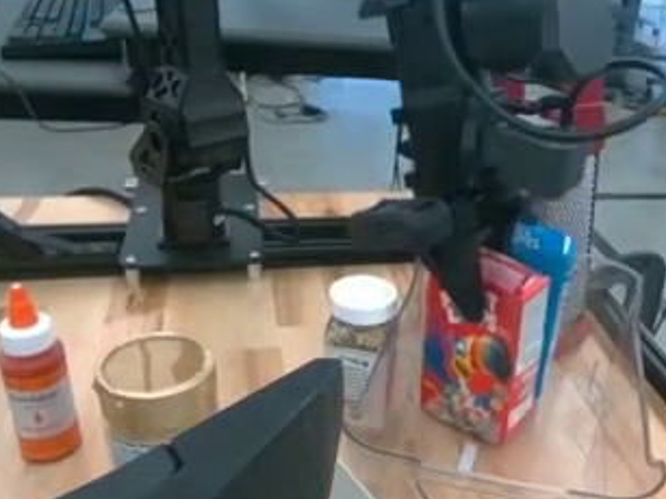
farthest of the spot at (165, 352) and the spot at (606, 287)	The spot at (606, 287)
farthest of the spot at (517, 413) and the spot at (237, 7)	The spot at (237, 7)
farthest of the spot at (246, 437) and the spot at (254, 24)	The spot at (254, 24)
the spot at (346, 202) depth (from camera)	84cm
